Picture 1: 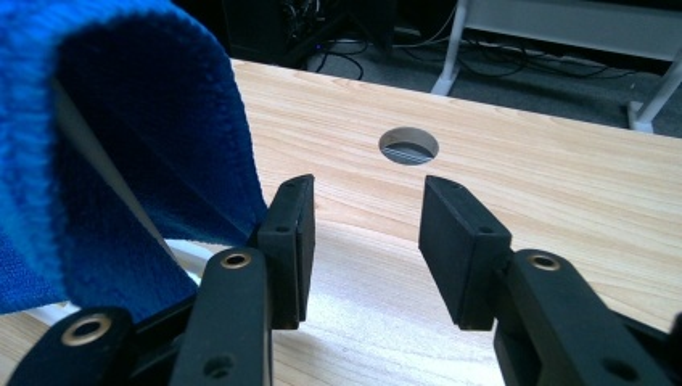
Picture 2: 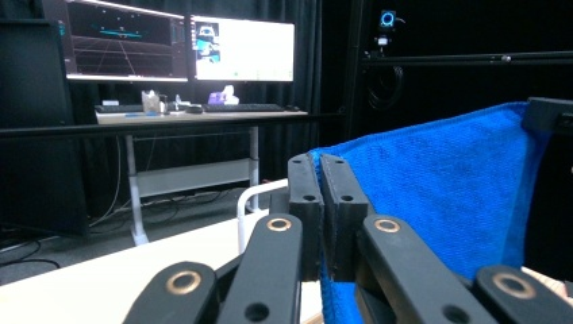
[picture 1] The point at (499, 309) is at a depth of 7 cm.
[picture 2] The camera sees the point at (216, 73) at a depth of 168 cm.
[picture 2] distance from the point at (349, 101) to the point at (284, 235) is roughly 158 cm
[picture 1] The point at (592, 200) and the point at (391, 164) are 14 cm apart.
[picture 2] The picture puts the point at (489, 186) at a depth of 22 cm.
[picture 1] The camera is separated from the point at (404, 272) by 21 cm.
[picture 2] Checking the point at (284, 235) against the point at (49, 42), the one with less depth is the point at (284, 235).
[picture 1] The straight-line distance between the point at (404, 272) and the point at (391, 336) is 4 cm.
